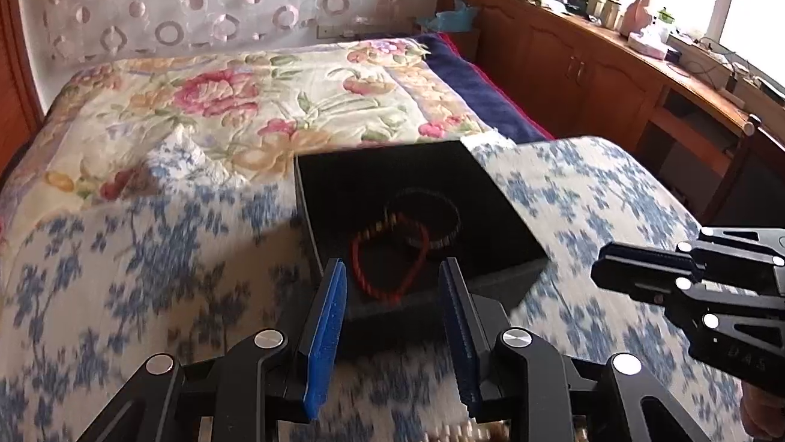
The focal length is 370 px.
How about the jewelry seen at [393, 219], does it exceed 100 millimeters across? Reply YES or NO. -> NO.
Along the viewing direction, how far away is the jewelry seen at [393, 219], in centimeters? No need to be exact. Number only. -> 26
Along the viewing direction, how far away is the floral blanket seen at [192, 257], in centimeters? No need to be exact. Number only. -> 23
